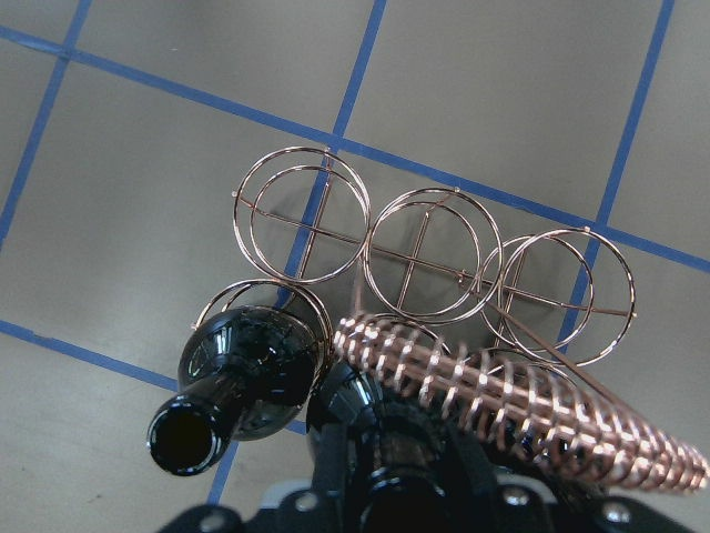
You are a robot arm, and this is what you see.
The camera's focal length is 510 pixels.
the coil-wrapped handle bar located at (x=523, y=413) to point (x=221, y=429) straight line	11 cm.
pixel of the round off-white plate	Not in frame.
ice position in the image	No ice in view.
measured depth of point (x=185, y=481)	44 cm.
